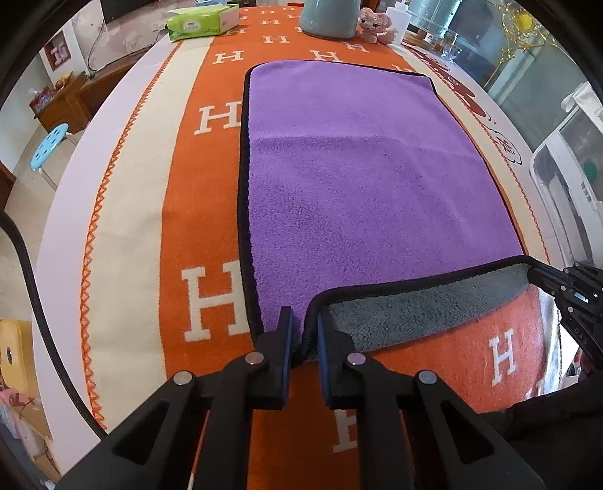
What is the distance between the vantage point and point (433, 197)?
17.8 centimetres

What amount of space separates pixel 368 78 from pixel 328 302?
0.303m

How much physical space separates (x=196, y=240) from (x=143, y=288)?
5.2 cm

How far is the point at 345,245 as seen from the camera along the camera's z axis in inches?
6.00

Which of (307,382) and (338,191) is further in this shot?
(338,191)

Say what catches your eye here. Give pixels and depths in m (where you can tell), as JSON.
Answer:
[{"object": "grey underside", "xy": [415, 305], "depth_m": 0.129}, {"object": "blue stool", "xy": [50, 144]}, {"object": "purple towel", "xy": [358, 170], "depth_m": 0.176}]

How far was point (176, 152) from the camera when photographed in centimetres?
17.2

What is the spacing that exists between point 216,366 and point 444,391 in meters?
0.120

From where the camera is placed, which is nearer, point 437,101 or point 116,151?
point 116,151

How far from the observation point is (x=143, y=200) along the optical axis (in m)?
0.153

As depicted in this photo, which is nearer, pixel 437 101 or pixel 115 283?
pixel 115 283

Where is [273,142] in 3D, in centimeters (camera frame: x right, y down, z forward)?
(-2.3, -9.4, 17.7)

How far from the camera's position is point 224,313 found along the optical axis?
0.134 m

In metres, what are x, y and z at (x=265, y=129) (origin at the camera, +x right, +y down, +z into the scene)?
(-0.031, -0.111, 0.182)

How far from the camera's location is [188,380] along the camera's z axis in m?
0.060

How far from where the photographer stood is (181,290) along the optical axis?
0.444 feet

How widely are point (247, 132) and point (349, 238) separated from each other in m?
0.129

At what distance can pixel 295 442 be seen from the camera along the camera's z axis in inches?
4.35
